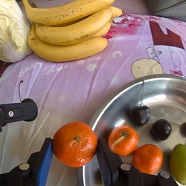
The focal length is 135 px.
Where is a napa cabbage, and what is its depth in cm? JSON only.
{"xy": [4, 28], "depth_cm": 20.3}
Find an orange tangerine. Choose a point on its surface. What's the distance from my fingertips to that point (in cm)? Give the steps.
Where the fingertips would meet: pixel (74, 143), depth: about 12.9 cm
Orange tangerine: pixel (75, 144), depth: about 10.4 cm
Forward = object depth - fingertip depth = 10.4 - 12.9 = -2.5 cm
Right of the fingertips: about 0.1 cm
Down from the fingertips: about -0.6 cm
Total distance = sqrt(forward^2 + right^2 + down^2) = sqrt((-2.5)^2 + 0.1^2 + (-0.6)^2) = 2.6 cm
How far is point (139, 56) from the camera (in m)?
0.22
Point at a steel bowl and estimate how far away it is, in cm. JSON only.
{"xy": [169, 82], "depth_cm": 15.8}
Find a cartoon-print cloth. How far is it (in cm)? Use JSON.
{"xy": [70, 82], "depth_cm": 23.4}
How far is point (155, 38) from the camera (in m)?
0.23
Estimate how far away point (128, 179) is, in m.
0.06
